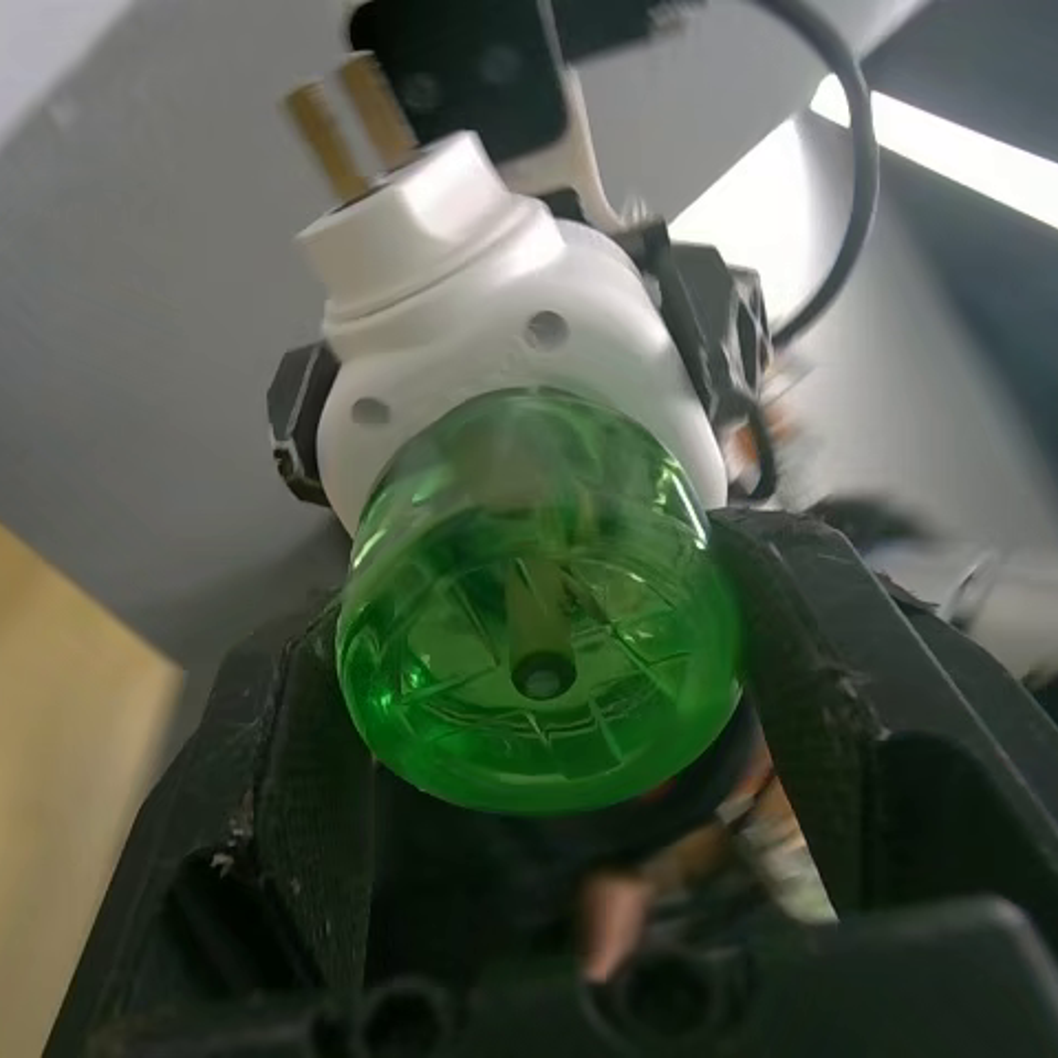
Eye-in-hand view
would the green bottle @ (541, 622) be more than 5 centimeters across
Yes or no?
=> No.
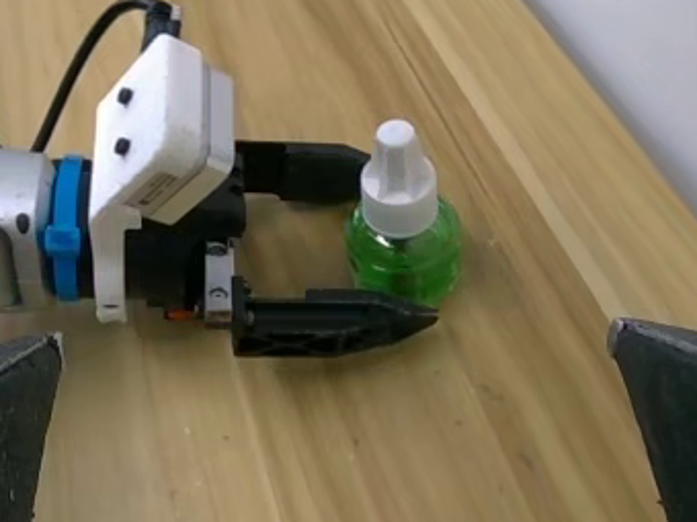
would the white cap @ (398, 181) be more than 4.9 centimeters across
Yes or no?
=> No.
